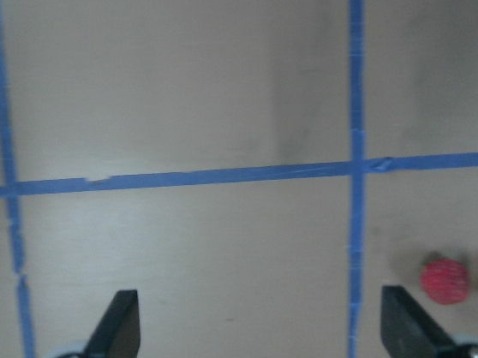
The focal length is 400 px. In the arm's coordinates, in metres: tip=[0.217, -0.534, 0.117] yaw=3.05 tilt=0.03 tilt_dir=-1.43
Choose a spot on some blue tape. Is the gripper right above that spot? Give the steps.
Blue tape: at (2, 109)
Going straight down, the gripper lands at: (247, 223)
Error right in the image: about -0.167 m
Error up in the image: about 0.083 m
Image right, in the arm's axes = (cos(yaw), sin(yaw)) = (cos(3.05), sin(3.05)) = (-0.996, 0.091)
Image up, in the arm's axes = (-sin(yaw), cos(yaw)) = (-0.091, -0.996)
Move = error right * image right + error up * image up = -0.167 * (-0.996, 0.091) + 0.083 * (-0.091, -0.996) = (0.159, -0.098) m
Target = tip + move = (0.217, -0.534) + (0.159, -0.098) = (0.376, -0.632) m
Distance to move = sqrt(0.159^2 + (-0.098)^2) = 0.187 m
Lined up (within 0.02 m)? 0.187 >= 0.02, so no
